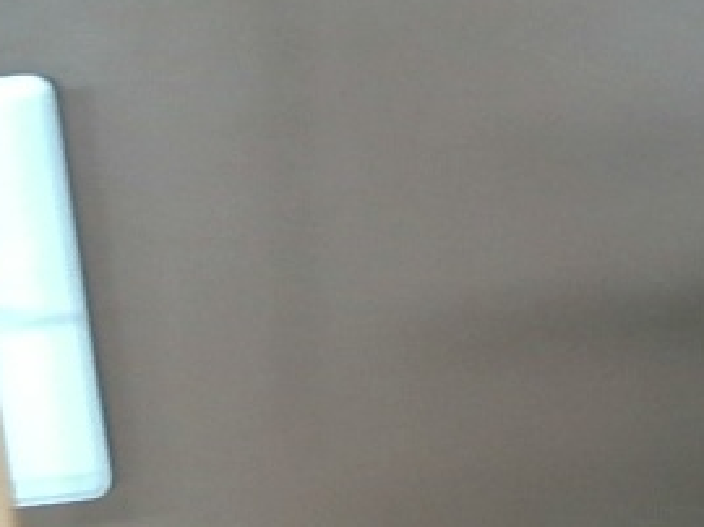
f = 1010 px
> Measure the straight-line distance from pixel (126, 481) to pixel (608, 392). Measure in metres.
Approximately 0.285 m.
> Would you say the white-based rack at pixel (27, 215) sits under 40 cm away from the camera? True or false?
False.
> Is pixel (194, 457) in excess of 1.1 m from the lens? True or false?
False.
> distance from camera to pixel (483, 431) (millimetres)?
Approximately 588 mm.
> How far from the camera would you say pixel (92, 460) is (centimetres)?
Approximately 57.7 cm.
